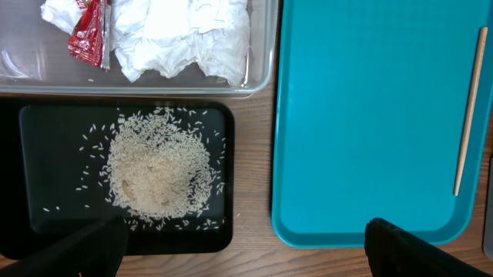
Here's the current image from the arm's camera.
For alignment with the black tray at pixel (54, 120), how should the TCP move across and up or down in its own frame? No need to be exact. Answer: Left 236 millimeters, then down 40 millimeters
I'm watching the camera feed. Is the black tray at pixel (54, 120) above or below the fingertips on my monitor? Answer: Above
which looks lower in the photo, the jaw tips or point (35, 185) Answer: The jaw tips
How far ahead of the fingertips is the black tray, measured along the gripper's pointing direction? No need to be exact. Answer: About 212 millimeters
